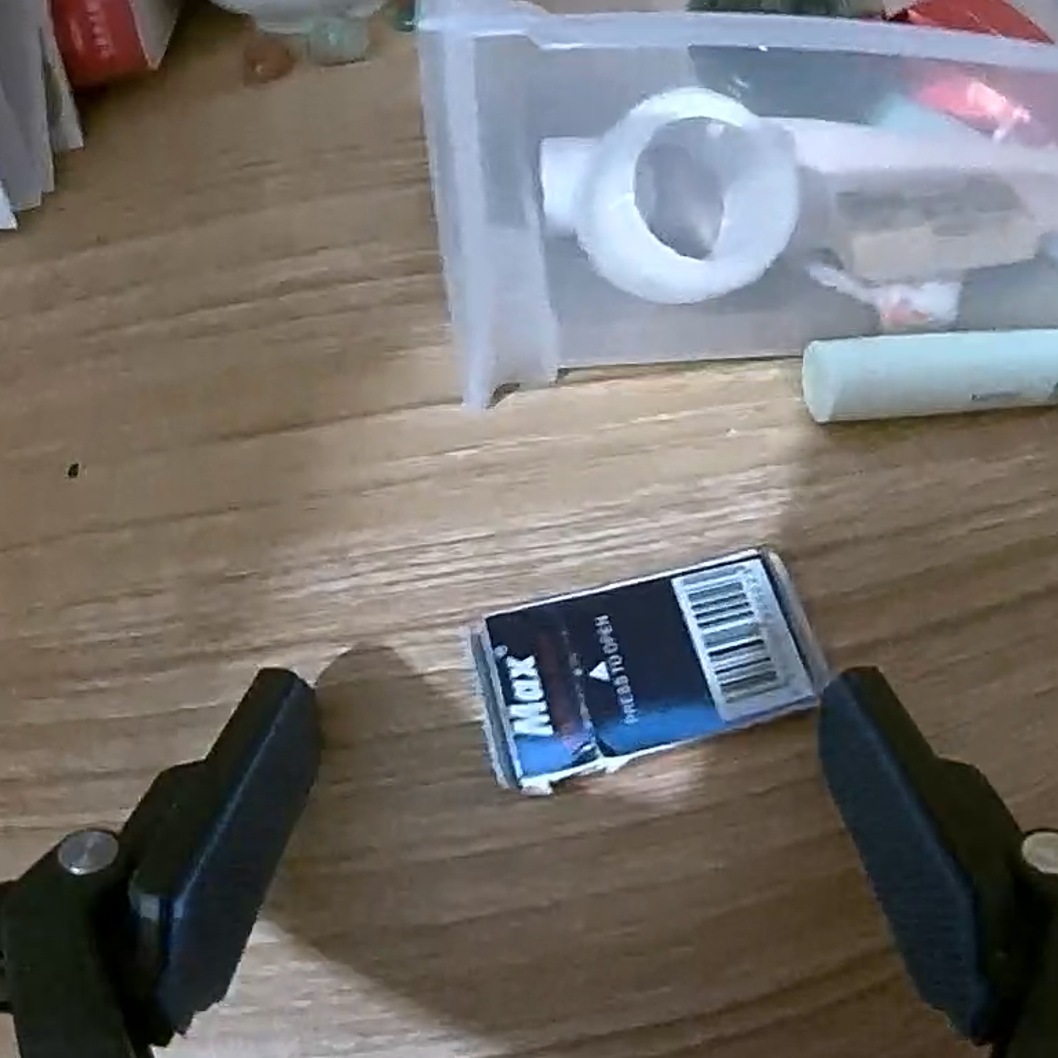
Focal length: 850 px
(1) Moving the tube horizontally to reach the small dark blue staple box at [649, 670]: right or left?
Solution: Left.
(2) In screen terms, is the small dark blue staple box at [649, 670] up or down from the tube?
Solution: Down.
